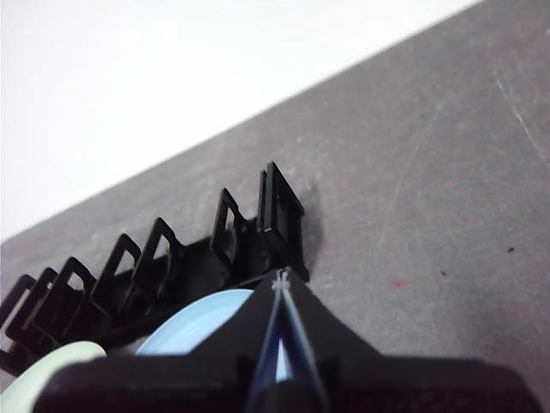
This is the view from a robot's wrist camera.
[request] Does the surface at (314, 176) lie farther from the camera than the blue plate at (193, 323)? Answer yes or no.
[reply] Yes
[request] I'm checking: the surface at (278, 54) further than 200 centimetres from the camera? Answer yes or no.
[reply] No
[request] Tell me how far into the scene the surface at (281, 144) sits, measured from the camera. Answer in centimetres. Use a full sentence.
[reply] The surface at (281, 144) appears at a camera distance of 64.2 centimetres.
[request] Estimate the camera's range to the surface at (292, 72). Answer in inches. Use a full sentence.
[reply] In this image, the depth of the surface at (292, 72) is roughly 30.0 inches.
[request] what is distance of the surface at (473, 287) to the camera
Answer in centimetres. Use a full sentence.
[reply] Seen from the camera, the surface at (473, 287) lies at a depth of 29.9 centimetres.
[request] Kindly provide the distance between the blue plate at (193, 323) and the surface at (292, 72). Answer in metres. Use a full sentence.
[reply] The straight-line distance between the blue plate at (193, 323) and the surface at (292, 72) is 0.542 metres.
